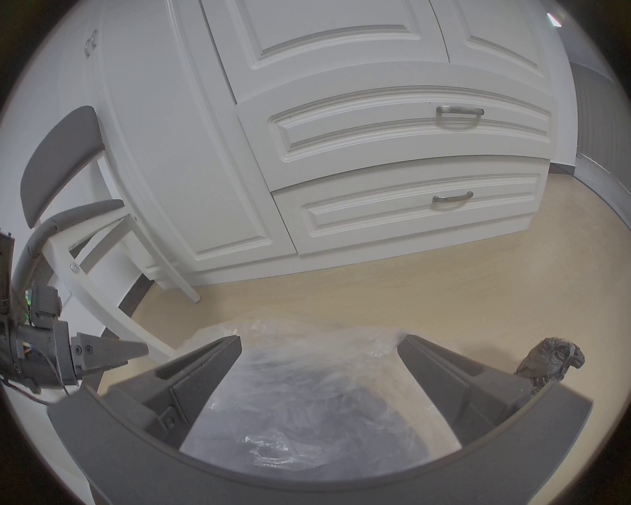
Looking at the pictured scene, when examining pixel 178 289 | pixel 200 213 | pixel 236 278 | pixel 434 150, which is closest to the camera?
pixel 434 150

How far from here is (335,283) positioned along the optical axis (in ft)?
1.492

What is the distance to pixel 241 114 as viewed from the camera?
9.36 inches

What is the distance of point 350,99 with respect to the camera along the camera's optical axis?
21.8 centimetres

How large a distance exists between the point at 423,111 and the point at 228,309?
68.1cm

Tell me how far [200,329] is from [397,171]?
2.184 feet

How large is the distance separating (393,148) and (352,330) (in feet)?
1.180

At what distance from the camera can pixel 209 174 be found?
31.9 cm

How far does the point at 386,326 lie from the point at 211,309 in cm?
52.9

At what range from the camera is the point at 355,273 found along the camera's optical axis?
46.2 centimetres

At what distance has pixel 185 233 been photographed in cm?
43.5

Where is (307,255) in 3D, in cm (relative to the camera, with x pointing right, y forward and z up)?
(-2.2, 47.4, -0.8)

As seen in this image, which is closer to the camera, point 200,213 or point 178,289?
point 200,213

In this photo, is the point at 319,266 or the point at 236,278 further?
the point at 236,278

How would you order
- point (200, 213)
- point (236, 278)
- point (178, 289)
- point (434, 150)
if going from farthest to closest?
point (178, 289), point (236, 278), point (200, 213), point (434, 150)

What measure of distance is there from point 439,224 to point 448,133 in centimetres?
21.6

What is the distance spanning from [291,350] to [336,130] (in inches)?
17.12

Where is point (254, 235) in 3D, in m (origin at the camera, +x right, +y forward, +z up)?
(-0.159, 0.427, 0.045)

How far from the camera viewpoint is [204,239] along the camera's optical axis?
0.445 meters

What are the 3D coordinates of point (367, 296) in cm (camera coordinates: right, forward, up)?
(12.6, 39.5, -10.5)

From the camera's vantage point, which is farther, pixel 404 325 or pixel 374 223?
pixel 374 223

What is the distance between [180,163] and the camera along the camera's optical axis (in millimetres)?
297

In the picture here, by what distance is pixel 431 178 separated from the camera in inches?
11.70
